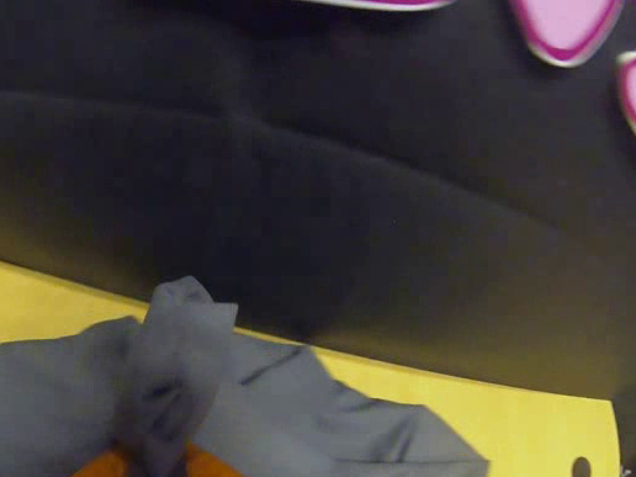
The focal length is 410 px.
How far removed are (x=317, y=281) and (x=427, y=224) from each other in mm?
95

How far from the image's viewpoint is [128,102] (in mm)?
166

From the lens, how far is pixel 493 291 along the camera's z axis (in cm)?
27.3

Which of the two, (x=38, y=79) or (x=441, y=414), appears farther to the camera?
(x=441, y=414)

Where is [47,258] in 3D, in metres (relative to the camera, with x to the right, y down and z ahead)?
(-0.235, 0.017, 0.288)

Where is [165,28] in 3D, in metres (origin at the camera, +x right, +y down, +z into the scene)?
(-0.053, -0.103, 0.138)

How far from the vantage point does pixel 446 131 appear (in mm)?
178

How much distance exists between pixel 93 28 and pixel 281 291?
0.231 metres

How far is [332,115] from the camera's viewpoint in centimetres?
17.5

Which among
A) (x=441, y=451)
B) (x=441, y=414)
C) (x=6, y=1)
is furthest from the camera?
(x=441, y=414)

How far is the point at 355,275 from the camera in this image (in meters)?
0.271

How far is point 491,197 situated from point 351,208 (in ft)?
0.271

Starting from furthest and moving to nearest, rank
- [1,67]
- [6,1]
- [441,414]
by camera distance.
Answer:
[441,414]
[1,67]
[6,1]

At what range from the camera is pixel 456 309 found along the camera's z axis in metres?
0.297

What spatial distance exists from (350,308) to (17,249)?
0.986 feet

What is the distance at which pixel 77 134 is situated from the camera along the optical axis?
0.179 meters

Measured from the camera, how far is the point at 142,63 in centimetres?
15.0

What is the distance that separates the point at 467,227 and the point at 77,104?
22.7 cm

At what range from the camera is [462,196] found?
0.209 metres

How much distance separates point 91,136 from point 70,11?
0.269 feet

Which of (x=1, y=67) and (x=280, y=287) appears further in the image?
(x=280, y=287)

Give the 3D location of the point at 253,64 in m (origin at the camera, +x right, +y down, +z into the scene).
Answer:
(-0.021, -0.084, 0.154)
